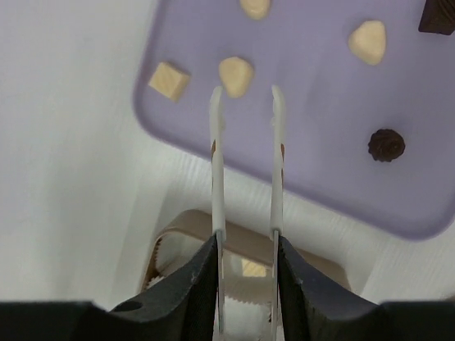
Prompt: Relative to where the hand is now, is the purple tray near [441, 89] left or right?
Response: right

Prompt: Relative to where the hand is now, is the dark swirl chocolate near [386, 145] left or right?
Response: right

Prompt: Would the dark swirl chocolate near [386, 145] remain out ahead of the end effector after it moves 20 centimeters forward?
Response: no

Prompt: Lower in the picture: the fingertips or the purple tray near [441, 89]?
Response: the fingertips

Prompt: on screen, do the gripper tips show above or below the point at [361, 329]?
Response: above

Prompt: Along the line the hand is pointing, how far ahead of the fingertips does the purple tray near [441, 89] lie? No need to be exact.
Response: around 16 centimeters

